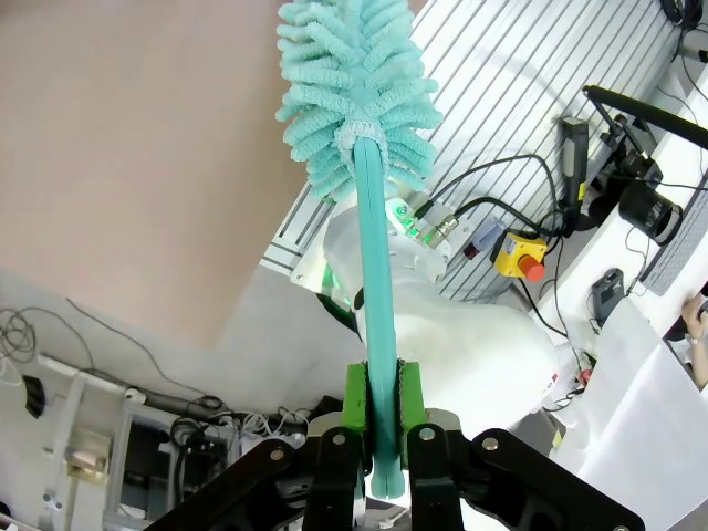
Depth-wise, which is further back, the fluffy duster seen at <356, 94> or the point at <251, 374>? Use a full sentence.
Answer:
Of the fluffy duster seen at <356, 94> and the point at <251, 374>, the one with the larger depth is the point at <251, 374>.
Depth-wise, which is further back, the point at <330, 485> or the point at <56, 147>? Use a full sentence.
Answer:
Of the point at <330, 485> and the point at <56, 147>, the one with the larger depth is the point at <56, 147>.
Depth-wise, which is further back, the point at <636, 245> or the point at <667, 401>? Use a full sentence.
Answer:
Of the point at <636, 245> and the point at <667, 401>, the one with the larger depth is the point at <636, 245>.
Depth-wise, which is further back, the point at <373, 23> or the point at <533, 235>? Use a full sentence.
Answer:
Of the point at <373, 23> and the point at <533, 235>, the one with the larger depth is the point at <533, 235>.
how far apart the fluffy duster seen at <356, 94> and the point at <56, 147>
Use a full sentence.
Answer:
The real-world distance between the fluffy duster seen at <356, 94> and the point at <56, 147> is approximately 0.390 metres.
